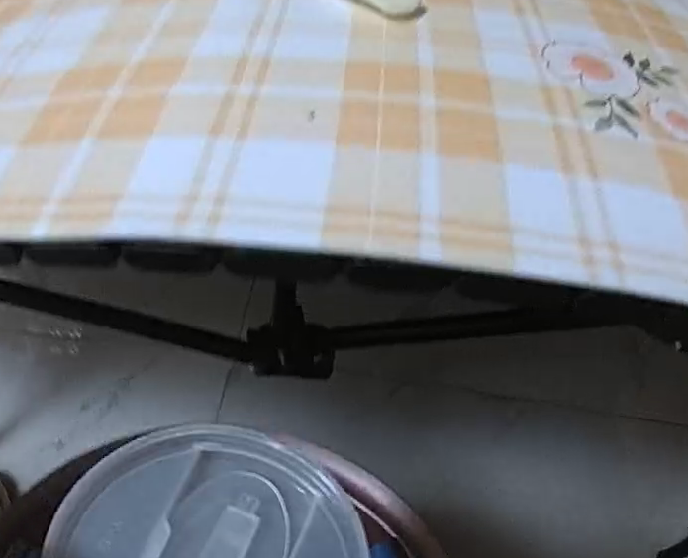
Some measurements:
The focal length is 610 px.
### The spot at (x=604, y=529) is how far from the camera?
58.7 cm

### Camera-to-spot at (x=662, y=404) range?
68.2 cm

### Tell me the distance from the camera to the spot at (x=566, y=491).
61.4 cm

